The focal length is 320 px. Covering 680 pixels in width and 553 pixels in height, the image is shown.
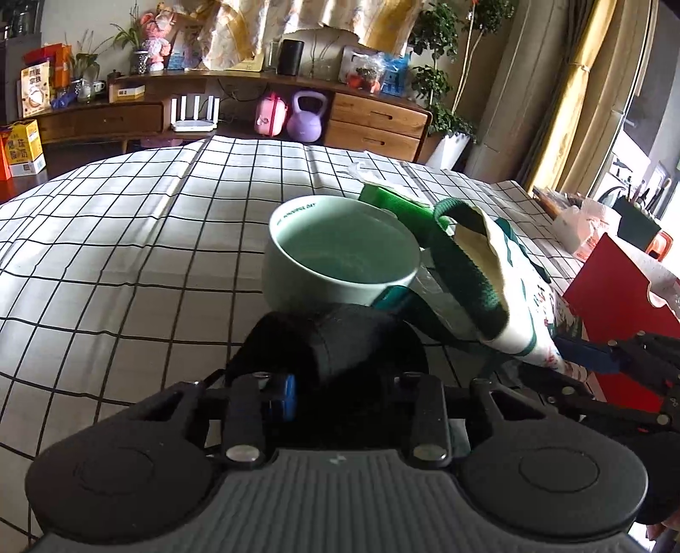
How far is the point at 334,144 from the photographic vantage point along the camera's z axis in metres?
1.51

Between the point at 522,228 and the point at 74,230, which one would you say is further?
the point at 522,228

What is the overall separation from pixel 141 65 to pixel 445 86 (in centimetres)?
165.0

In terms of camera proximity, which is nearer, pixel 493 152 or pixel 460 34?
pixel 460 34

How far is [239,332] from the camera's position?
0.654 feet

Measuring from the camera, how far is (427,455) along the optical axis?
57 mm

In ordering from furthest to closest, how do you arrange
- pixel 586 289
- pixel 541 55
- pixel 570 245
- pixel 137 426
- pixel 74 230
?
1. pixel 541 55
2. pixel 570 245
3. pixel 586 289
4. pixel 74 230
5. pixel 137 426

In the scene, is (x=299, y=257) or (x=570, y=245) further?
(x=570, y=245)

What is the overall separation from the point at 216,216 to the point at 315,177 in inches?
6.44

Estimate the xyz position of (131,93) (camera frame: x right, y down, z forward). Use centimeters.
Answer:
(-104.6, -96.7, 115.5)

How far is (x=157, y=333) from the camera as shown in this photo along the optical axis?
181 millimetres

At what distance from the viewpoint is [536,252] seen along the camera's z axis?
40.4 centimetres

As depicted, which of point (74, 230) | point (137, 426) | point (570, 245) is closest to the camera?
point (137, 426)

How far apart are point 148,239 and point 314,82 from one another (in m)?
1.50

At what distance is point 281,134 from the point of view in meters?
1.49

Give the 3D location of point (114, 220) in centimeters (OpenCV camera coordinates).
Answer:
(-21.7, -6.1, 25.2)

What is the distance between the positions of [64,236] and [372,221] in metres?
0.28

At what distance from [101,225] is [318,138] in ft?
4.71

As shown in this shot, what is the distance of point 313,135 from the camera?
1.47 metres

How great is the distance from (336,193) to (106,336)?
299mm

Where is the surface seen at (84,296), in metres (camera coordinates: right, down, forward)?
(-0.187, 0.010, 0.182)

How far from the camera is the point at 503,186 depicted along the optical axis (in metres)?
0.60

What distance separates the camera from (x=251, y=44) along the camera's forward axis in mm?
1252
